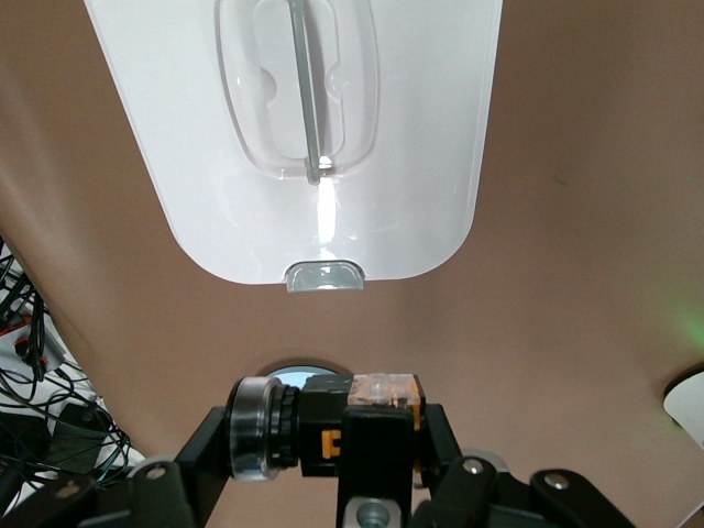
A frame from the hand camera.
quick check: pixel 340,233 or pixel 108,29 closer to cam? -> pixel 108,29
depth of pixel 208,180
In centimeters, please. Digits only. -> 30.5
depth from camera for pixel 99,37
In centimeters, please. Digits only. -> 25.2
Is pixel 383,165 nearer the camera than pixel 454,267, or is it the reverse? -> pixel 383,165
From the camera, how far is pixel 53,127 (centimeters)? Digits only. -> 43.8
